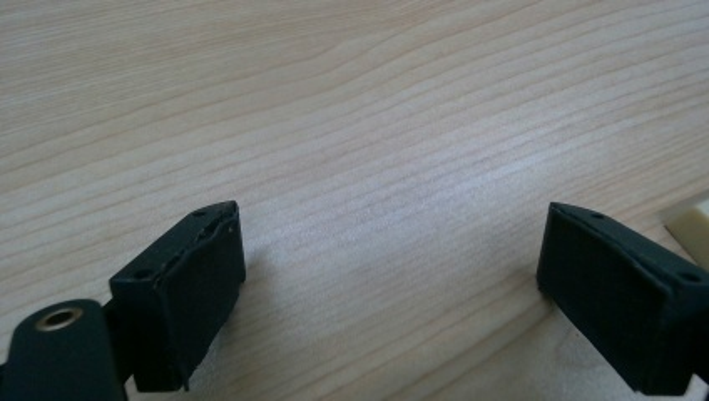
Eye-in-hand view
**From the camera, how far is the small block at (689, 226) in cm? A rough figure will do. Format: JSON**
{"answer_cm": 10}

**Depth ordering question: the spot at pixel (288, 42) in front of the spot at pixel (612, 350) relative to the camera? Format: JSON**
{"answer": false}

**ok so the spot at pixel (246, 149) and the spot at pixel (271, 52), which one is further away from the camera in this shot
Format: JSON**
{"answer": "spot at pixel (271, 52)"}

